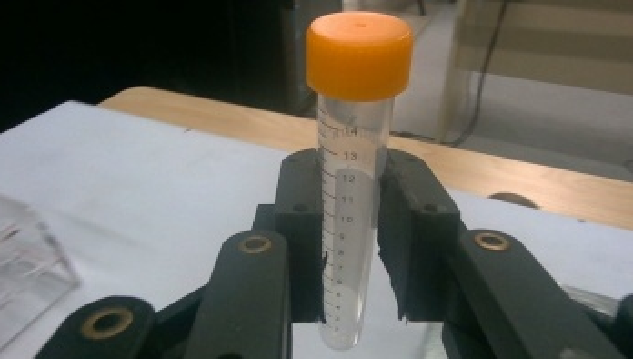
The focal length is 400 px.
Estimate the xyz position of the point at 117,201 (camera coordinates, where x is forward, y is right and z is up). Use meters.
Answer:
(0.359, -0.180, -0.020)

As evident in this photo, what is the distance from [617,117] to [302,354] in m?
2.050

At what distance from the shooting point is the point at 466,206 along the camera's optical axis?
33.2 centimetres

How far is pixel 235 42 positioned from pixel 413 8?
234.0 centimetres

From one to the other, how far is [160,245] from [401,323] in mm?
193

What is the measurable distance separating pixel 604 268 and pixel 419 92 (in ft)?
6.119

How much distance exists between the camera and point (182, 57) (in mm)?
1427

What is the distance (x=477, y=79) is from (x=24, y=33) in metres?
1.355

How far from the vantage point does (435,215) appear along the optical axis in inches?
2.73

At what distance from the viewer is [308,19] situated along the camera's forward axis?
1601 millimetres

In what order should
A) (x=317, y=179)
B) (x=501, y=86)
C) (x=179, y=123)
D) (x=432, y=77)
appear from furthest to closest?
(x=432, y=77) → (x=501, y=86) → (x=179, y=123) → (x=317, y=179)

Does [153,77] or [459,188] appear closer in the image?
[459,188]

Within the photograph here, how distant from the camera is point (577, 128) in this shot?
1.676 meters

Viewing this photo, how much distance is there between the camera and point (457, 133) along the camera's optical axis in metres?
1.657

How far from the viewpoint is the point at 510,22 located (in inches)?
49.02

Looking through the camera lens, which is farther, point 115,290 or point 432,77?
point 432,77

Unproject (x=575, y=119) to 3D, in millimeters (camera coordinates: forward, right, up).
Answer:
(1739, 1153, 267)

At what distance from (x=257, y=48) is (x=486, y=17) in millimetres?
779

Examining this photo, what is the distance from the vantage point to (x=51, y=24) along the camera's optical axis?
3.364 feet

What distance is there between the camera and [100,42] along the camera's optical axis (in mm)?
1180

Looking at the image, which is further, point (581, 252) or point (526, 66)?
point (526, 66)

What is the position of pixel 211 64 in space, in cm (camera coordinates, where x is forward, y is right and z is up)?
(140.5, -36.8, 40.3)

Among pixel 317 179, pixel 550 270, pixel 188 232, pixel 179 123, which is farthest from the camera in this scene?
pixel 179 123
